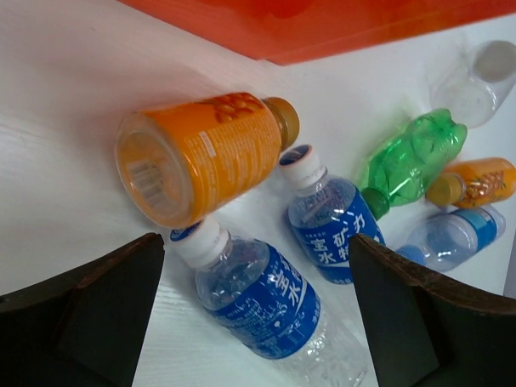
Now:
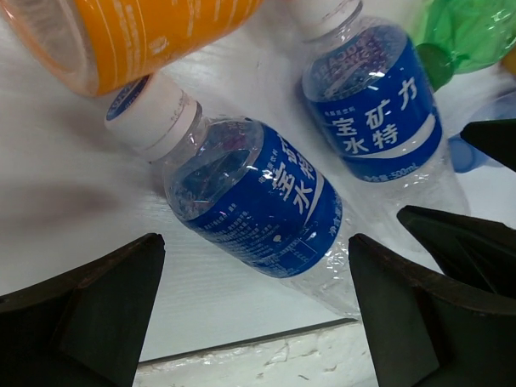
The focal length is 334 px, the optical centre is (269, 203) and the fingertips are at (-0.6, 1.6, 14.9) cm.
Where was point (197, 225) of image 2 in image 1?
[222, 314]
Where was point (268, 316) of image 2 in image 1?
out of view
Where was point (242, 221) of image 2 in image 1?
[254, 310]
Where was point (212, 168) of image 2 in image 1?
[236, 273]
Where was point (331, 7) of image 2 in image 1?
[309, 173]
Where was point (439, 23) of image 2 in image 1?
[377, 172]
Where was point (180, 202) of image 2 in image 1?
[211, 297]
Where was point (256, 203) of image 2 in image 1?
[264, 298]
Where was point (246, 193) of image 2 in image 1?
[258, 290]
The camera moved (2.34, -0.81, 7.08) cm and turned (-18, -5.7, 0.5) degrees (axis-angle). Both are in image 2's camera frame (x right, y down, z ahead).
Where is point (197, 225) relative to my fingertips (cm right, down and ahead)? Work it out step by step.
Same point in image 1: (222, 314)
Lens distortion: small
With the camera's turn undone = (222, 314) rotated by (18, 5.7, -0.5) degrees = (258, 205)
Shift in x = 258 - 197 = 61 px
Pixels from centre = 258 - 269 = -11 px
Depth = (focal length · move right - pixels from centre · move ahead) / shift = (334 · 2.34 - (-11) · 7.08) / 61 = (781.56 - (-77.88)) / 61 = 859.44 / 61 = 14.1 cm
Right of the camera = (x - centre x) · depth / focal length = (197 - 269) · 14.1 / 334 = -3.0 cm
Down from the camera = (y - centre y) · depth / focal length = (225 - 203) · 14.1 / 334 = 0.9 cm
From the fingertips = (right, down, depth) - fingertips = (-3.0, 0.9, 14.1) - (-0.6, 1.6, 14.9) = (-2.4, -0.7, -0.8) cm
If I closed now, would that point be between the fingertips? maybe
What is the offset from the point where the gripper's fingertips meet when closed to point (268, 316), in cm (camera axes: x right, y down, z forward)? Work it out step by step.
Same point in image 1: out of view, so can't triangulate
Depth ≈ 25.6 cm
Right of the camera = (x - centre x) · depth / focal length = (268 - 269) · 25.6 / 334 = -0.1 cm
Down from the camera = (y - centre y) · depth / focal length = (316 - 203) · 25.6 / 334 = 8.7 cm
From the fingertips = (right, down, depth) - fingertips = (-0.1, 8.7, 25.6) - (-0.6, 1.6, 14.9) = (0.5, 7.1, 10.7) cm
If I closed now, would that point be between the fingertips? no
